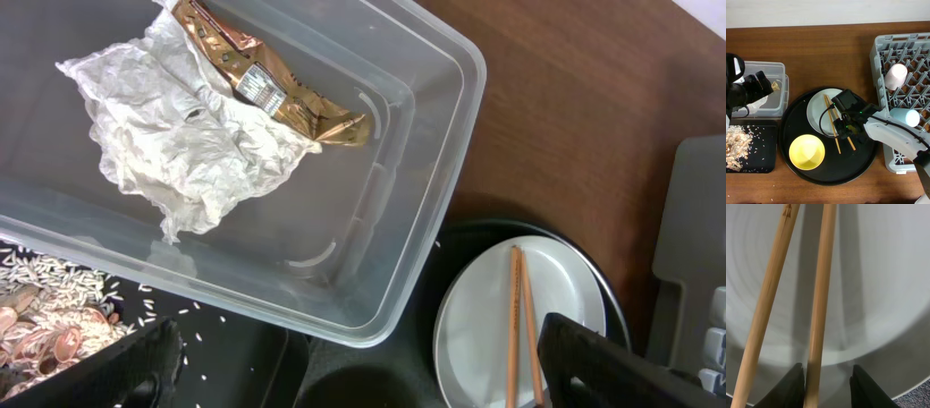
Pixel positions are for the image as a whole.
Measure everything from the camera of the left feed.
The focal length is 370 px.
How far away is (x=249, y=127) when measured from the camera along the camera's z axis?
0.25 m

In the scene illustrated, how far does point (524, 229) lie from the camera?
1.109 feet

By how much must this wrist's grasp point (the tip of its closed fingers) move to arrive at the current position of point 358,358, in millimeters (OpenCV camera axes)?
(-4, 92, 206)

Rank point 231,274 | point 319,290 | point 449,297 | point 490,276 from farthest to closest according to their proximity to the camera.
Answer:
point 490,276 > point 449,297 > point 319,290 > point 231,274

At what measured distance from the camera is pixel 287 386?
0.28 metres

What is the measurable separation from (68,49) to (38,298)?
6.31 inches

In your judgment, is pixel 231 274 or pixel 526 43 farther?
pixel 526 43

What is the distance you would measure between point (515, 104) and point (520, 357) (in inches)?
9.63

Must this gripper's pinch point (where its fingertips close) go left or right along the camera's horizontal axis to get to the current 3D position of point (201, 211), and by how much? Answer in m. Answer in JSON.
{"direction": "left", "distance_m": 0.105}

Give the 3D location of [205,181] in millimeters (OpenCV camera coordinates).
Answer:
(-98, -14, 229)

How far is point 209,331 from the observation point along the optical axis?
265mm

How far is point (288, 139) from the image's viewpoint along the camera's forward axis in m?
0.26

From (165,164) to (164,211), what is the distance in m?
0.03

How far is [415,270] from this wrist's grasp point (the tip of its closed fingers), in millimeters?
116

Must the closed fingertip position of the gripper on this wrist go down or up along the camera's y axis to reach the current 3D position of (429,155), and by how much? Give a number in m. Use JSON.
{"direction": "up", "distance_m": 0.065}

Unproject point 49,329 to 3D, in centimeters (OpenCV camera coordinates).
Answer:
(-19.6, 7.8, 22.7)

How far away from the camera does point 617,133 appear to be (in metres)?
0.40

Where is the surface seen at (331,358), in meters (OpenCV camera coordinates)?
(-0.027, 0.123, 0.294)

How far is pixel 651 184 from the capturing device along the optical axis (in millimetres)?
418

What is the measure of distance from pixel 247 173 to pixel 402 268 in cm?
12.2

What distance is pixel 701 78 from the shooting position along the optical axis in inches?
17.58

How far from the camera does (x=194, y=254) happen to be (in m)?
0.25

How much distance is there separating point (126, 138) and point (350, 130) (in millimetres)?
138

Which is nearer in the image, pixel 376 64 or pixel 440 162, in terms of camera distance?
pixel 440 162

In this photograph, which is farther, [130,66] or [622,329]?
[622,329]

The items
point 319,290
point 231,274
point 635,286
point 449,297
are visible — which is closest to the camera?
point 231,274

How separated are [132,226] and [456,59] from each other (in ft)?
0.78
